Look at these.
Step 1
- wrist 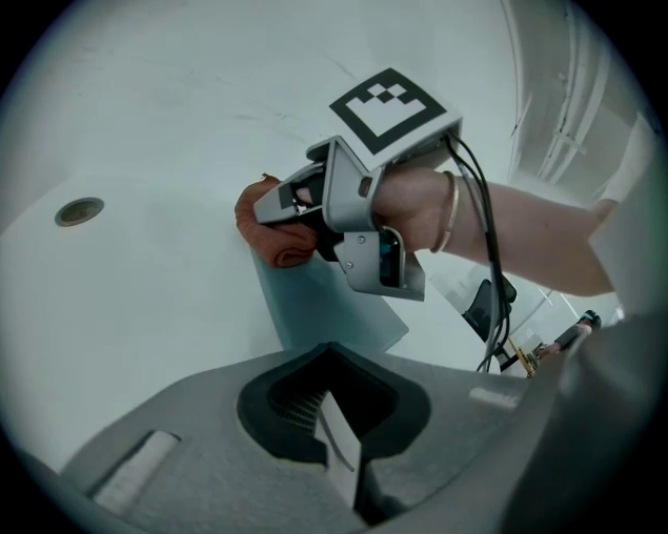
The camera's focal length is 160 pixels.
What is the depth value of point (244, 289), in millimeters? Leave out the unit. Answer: 136
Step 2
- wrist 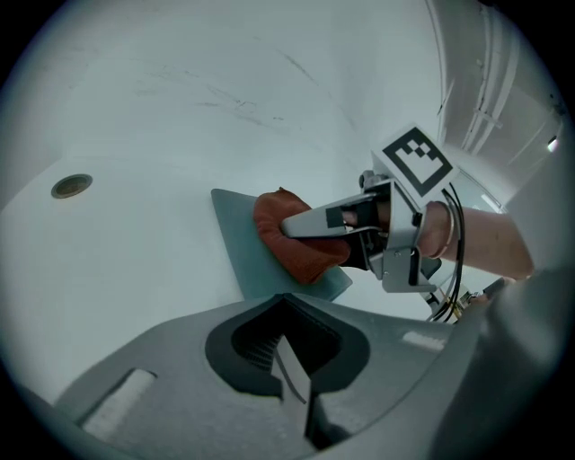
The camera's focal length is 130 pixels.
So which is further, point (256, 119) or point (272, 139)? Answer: point (272, 139)
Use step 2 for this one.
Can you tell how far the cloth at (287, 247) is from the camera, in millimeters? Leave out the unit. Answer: 151
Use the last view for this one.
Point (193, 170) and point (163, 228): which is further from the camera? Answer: point (193, 170)
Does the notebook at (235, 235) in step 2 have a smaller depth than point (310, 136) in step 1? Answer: Yes.
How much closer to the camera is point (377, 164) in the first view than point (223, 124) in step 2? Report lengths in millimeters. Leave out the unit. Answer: 124
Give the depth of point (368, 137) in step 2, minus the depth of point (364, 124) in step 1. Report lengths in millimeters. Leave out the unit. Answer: 345
